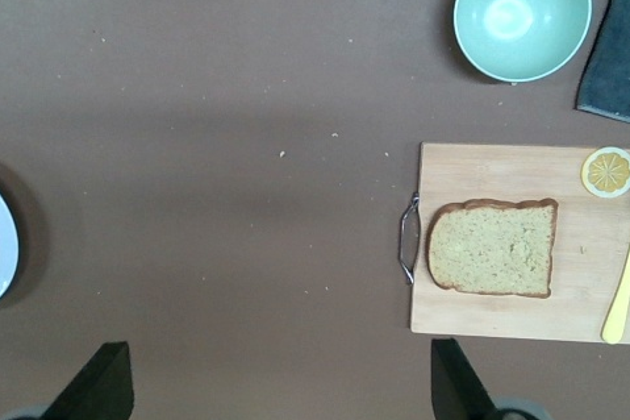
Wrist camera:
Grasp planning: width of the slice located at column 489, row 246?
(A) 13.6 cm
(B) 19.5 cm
A
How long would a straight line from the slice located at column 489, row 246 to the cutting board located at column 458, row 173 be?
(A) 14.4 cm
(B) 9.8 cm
B
